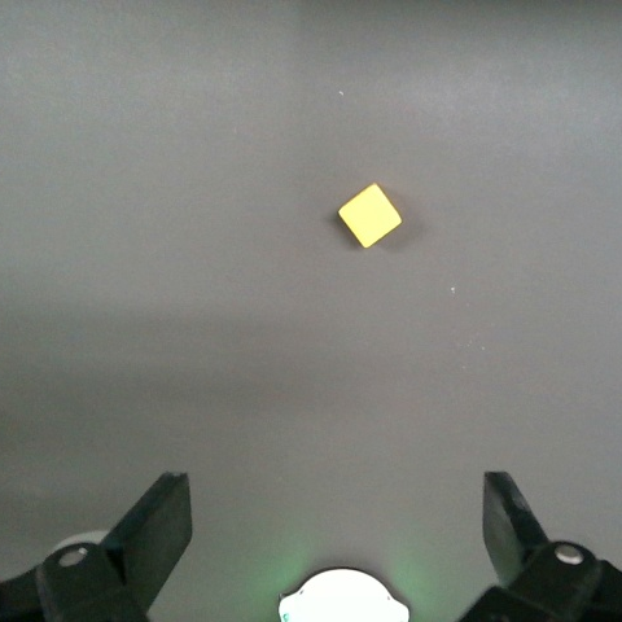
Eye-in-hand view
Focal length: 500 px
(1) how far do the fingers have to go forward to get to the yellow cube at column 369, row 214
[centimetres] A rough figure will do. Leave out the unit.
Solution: 39
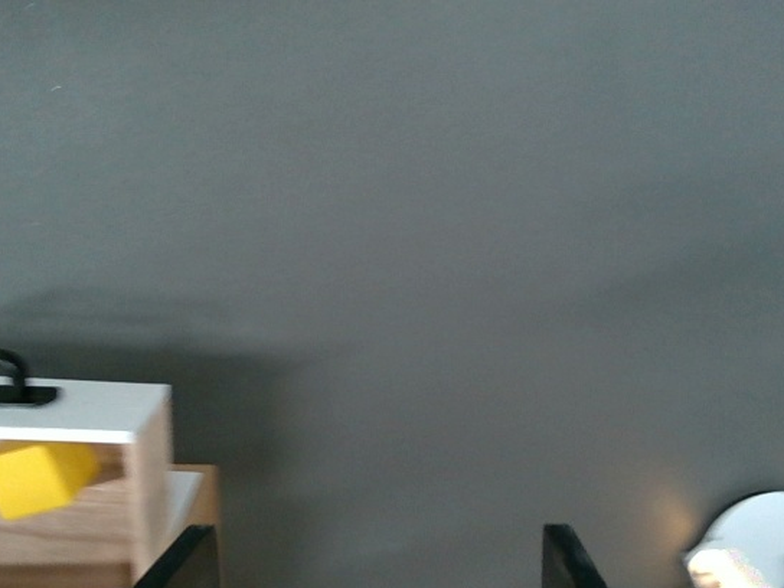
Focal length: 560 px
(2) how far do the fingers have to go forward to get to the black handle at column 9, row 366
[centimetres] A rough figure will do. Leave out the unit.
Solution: 22
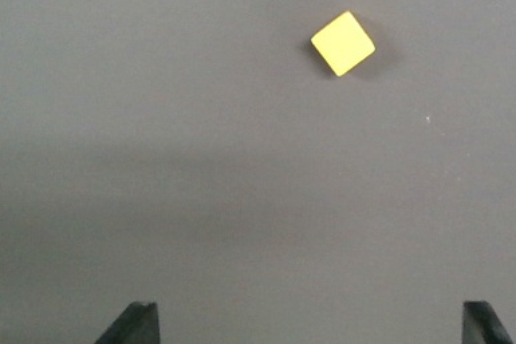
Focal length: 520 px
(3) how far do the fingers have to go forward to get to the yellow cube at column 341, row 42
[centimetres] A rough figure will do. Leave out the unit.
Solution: 40
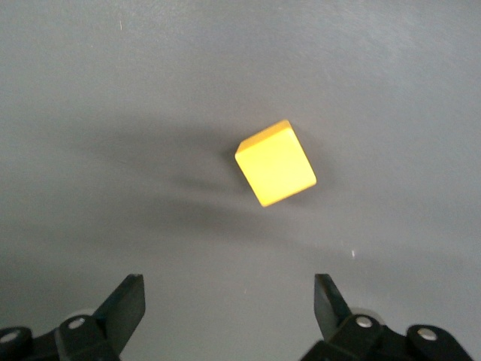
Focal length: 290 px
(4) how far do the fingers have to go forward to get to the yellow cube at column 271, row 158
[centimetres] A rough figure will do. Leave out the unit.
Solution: 7
